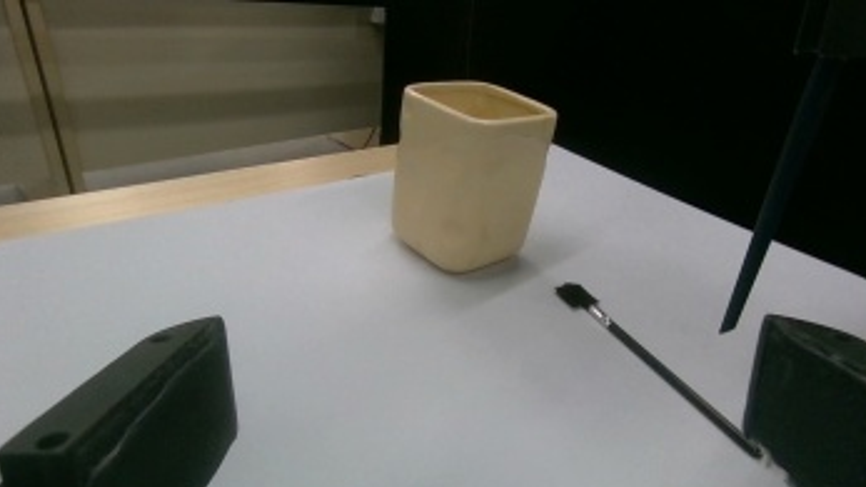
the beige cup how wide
0.098 metres
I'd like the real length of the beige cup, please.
0.138 metres
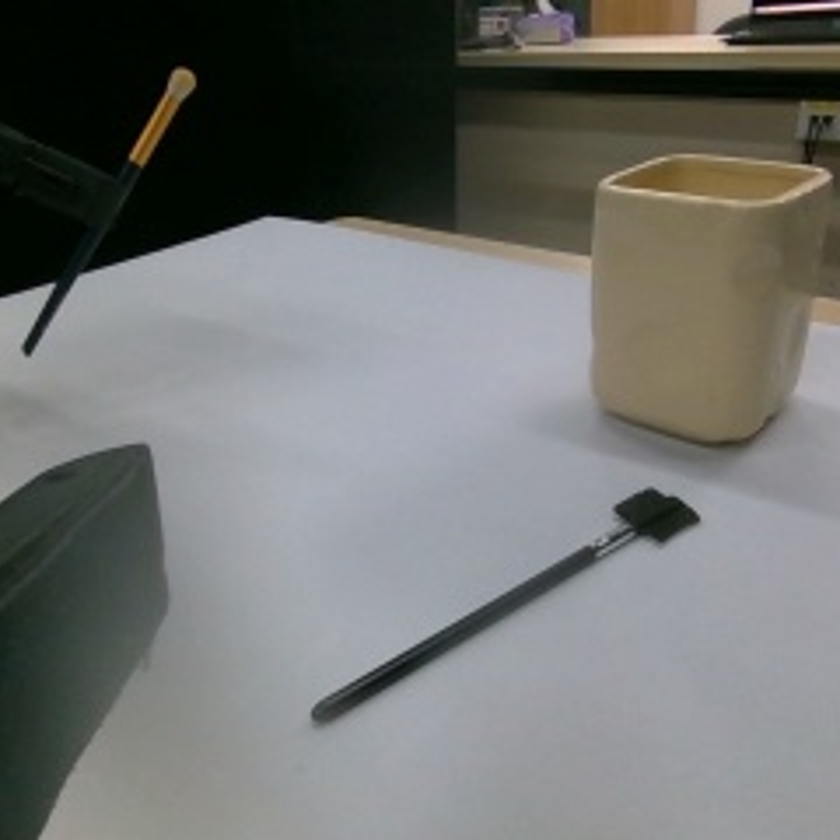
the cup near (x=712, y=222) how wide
0.095 metres
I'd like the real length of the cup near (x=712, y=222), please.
0.134 metres
